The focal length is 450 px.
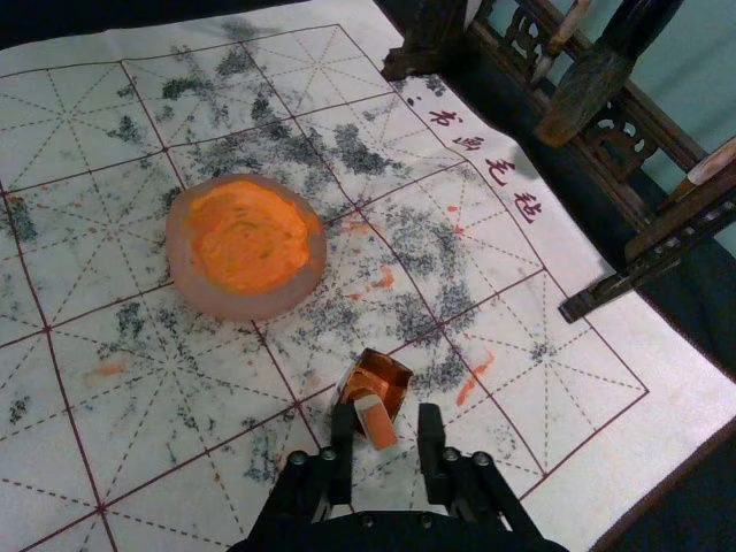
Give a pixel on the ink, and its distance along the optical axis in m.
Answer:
(248, 237), 0.273 m

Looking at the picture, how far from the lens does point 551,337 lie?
290 mm

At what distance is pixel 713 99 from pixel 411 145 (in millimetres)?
226

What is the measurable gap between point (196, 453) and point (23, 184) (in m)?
0.202

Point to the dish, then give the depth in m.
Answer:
(183, 258), 0.257 m

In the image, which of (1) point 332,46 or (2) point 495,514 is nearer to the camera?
(2) point 495,514

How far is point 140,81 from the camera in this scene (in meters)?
0.339

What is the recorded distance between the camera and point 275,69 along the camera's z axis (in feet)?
1.224

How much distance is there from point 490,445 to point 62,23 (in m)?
0.436

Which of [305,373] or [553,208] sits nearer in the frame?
[305,373]

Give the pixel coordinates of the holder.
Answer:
(393, 375)

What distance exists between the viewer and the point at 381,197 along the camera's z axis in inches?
12.62

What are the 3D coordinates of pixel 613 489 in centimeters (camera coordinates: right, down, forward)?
(13.7, 11.8, 24.8)

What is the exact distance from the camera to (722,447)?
27.0 cm

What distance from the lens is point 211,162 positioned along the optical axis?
0.313m

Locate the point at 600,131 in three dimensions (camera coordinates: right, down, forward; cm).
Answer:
(15.1, -9.3, 28.9)

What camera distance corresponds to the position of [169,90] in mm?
340

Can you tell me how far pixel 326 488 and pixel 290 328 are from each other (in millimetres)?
144

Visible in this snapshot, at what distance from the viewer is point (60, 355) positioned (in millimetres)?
233

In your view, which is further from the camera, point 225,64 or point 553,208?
point 225,64
